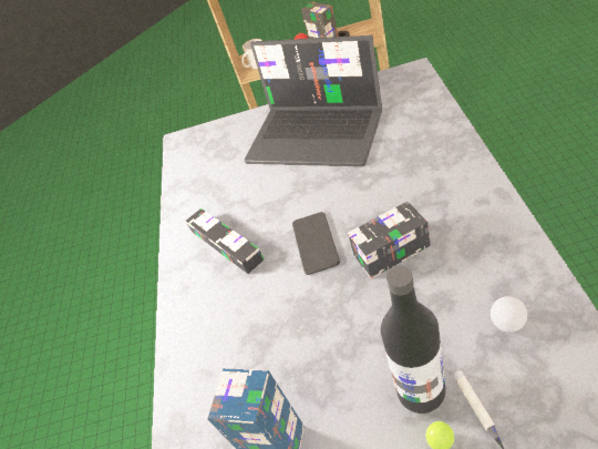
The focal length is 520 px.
(1) What depth does the camera see the box seen at 225,241 at, in mm?
Solution: Around 1080 millimetres.
(2) What depth does the camera see the phone seen at 315,243 at, in mm?
Solution: Around 1053 millimetres.
(3) What depth does the camera see the ball seen at 440,436 at, in mm?
Solution: Around 714 millimetres.
(4) What depth does the camera see the surface at 75,291 at, in mm?
Solution: Around 2335 millimetres.
